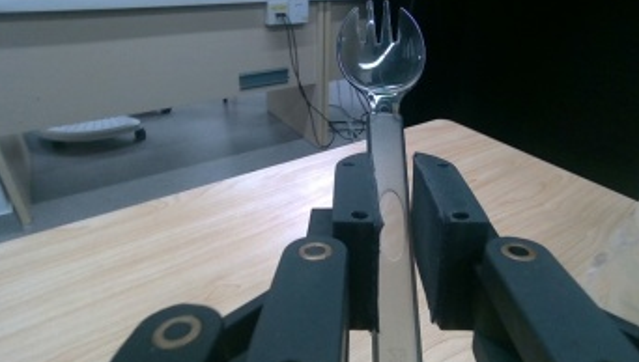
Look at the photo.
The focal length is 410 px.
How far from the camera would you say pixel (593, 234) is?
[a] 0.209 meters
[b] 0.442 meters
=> [b]
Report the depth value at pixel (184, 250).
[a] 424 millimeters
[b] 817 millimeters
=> [a]
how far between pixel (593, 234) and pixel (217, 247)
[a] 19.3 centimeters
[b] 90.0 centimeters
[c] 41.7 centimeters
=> [c]
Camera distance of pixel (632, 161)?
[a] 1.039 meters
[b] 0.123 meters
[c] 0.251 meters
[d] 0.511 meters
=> [a]
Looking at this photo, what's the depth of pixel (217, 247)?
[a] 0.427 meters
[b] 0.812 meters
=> [a]
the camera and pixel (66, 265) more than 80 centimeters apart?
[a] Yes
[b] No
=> [b]
